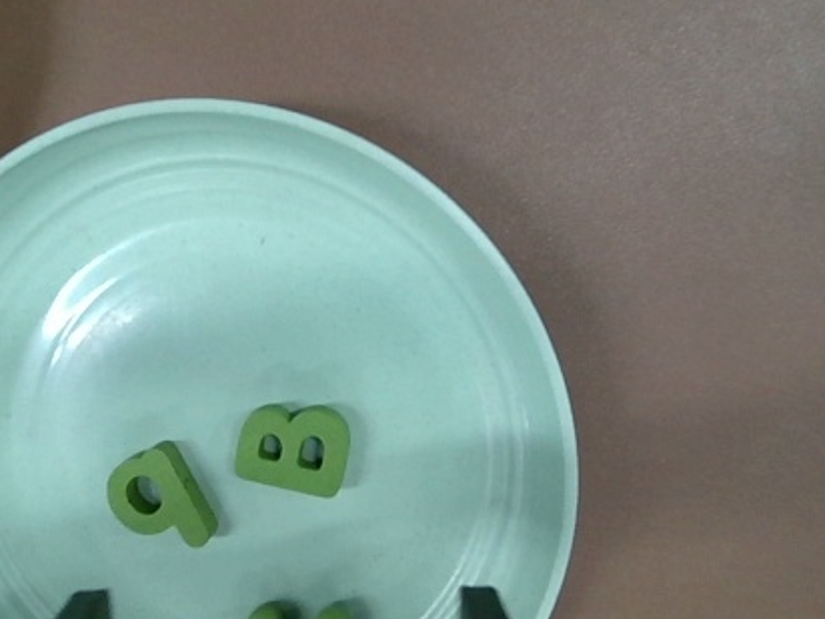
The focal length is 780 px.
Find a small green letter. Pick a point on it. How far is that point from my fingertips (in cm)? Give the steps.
Where the fingertips would meet: pixel (285, 614), depth: about 16.4 cm
Small green letter: pixel (157, 497), depth: about 23.2 cm
Ahead = object depth - fingertip depth = 23.2 - 16.4 = 6.8 cm
Right of the fingertips: about -4.3 cm
Down from the fingertips: about -1.0 cm
Total distance = sqrt(ahead^2 + right^2 + down^2) = sqrt(6.8^2 + (-4.3)^2 + (-1.0)^2) = 8.1 cm
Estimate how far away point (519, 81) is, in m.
0.209
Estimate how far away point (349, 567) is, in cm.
22.8
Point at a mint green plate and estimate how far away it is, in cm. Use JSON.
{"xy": [169, 267], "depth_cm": 22.2}
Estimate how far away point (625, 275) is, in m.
0.212
